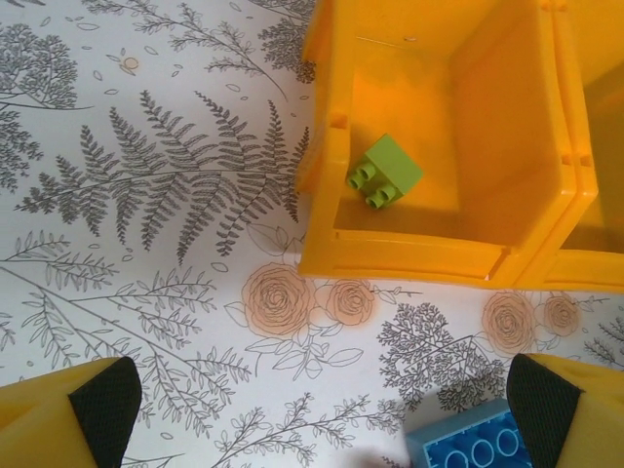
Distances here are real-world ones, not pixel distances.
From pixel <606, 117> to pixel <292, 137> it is 0.240 m.
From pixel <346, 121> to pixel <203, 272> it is 0.109 m.
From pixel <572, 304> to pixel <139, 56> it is 0.318 m.
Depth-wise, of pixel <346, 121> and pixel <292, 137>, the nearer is pixel <346, 121>.
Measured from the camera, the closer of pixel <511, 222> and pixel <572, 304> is pixel <511, 222>.
